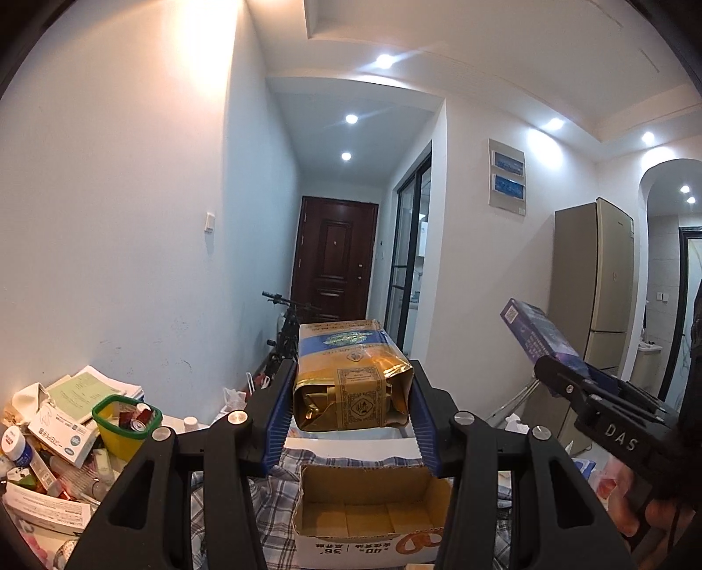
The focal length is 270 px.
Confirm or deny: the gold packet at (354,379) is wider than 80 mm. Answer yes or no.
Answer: no
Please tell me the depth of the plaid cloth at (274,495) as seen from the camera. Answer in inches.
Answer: 13.0
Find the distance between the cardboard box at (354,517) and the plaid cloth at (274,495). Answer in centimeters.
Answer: 13.0
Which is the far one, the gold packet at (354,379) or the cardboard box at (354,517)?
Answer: cardboard box
